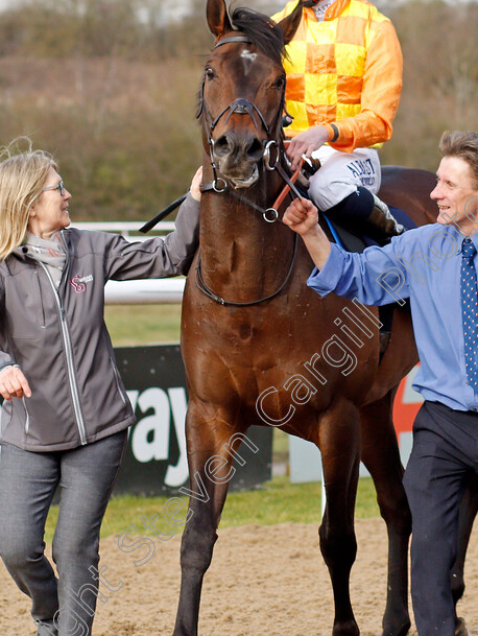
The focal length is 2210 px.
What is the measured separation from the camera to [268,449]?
13552mm

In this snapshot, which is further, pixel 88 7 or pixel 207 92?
pixel 88 7

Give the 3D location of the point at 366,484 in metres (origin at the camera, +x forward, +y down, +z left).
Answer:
(14.34, 1.08, -0.83)

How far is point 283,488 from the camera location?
13716mm

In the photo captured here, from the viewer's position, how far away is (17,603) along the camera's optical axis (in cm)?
927

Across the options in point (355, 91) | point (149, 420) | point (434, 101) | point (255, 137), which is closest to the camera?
point (255, 137)

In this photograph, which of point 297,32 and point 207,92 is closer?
point 207,92

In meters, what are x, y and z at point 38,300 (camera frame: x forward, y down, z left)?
(6.95, -0.06, 0.63)

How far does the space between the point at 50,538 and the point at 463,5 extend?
6129 cm

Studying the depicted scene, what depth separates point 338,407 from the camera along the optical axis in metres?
7.44

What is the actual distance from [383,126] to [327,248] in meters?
1.15

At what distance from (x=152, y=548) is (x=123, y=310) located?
65.1 feet

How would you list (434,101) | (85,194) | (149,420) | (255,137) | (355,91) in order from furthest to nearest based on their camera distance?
(434,101), (85,194), (149,420), (355,91), (255,137)

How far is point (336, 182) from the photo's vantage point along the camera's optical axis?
26.0 feet

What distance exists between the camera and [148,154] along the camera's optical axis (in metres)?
52.4

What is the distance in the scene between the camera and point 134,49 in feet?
226

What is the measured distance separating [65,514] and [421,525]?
44.6 inches

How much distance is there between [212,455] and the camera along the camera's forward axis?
23.7 ft

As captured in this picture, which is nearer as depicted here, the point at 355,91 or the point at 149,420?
the point at 355,91

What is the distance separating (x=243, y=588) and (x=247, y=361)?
3009 mm

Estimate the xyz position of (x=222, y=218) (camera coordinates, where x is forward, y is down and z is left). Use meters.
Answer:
(6.89, -0.31, 0.05)

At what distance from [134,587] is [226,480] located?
9.03ft

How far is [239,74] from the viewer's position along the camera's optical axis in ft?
22.1
